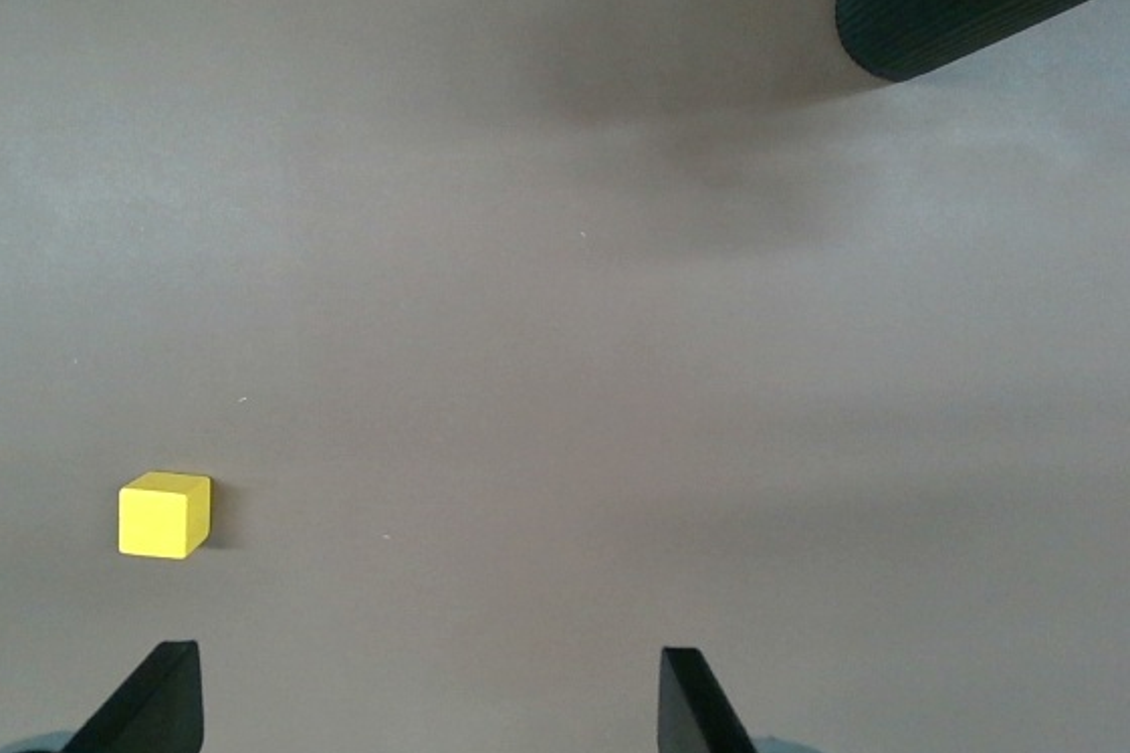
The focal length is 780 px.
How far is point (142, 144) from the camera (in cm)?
56.8
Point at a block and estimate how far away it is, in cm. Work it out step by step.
Position in the image: (164, 515)
Endpoints: (120, 515), (208, 515)
Apparent span = 208 - 120 = 88 px
Physical span: about 6.2 cm
Depth = focal length * physical span / apparent span = 780 * 6.2 / 88 = 55.0 cm
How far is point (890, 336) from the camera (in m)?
0.579
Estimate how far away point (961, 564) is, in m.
0.604
